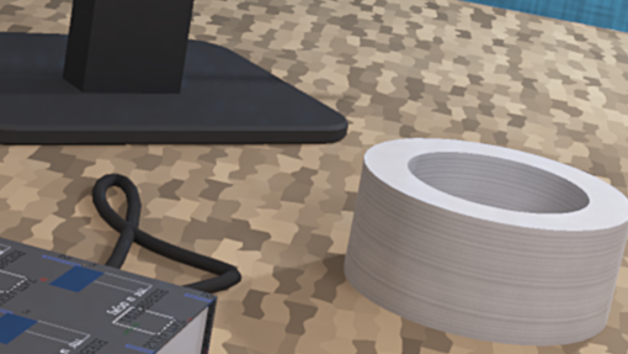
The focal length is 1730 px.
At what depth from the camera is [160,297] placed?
553 mm

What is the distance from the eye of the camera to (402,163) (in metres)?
0.70

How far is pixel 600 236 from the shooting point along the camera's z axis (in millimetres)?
666

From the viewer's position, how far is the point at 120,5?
0.86 m

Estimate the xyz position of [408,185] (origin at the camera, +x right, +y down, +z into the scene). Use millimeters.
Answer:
(37, 3, 676)

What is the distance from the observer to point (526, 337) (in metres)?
0.67

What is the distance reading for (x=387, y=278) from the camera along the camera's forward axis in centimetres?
67.6

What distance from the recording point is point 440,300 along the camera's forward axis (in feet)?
2.18

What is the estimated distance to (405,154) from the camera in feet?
2.35

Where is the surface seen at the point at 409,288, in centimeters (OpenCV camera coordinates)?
(3.7, 4.3, 66.9)

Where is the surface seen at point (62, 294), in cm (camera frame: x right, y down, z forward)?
(-7.9, 3.7, 54.2)

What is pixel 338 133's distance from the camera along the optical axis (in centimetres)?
89.2
